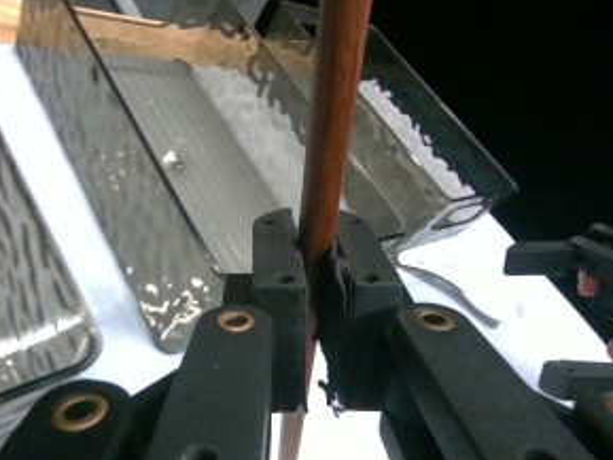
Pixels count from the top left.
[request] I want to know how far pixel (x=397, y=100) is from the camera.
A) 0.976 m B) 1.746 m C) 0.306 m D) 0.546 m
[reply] D
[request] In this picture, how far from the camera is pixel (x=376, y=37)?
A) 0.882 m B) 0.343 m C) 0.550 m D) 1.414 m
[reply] C
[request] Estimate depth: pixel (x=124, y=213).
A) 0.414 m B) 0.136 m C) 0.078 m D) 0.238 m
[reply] D
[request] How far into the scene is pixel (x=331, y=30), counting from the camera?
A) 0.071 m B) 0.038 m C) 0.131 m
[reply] A
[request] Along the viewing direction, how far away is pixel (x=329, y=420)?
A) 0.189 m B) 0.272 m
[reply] B
